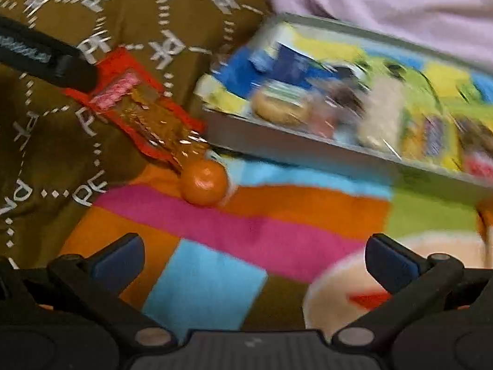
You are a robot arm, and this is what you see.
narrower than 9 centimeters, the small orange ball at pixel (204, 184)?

yep

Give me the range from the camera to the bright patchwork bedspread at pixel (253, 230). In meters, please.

About 0.228 meters from the camera.

